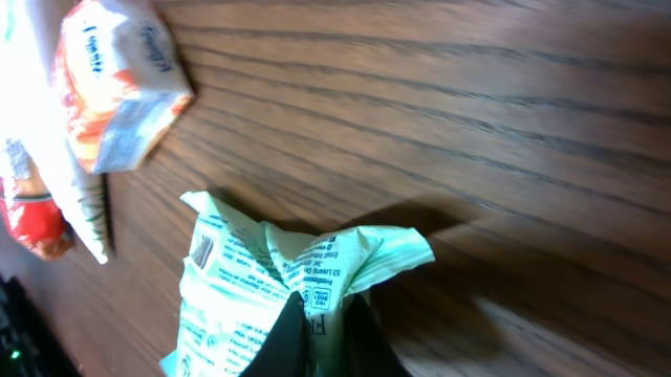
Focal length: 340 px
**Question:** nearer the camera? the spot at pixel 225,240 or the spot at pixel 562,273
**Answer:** Should be the spot at pixel 562,273.

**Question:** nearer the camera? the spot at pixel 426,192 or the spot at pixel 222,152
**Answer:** Should be the spot at pixel 426,192.

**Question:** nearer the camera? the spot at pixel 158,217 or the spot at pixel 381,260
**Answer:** Should be the spot at pixel 381,260.

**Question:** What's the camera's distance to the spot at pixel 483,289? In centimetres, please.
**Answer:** 9.6 cm or so.

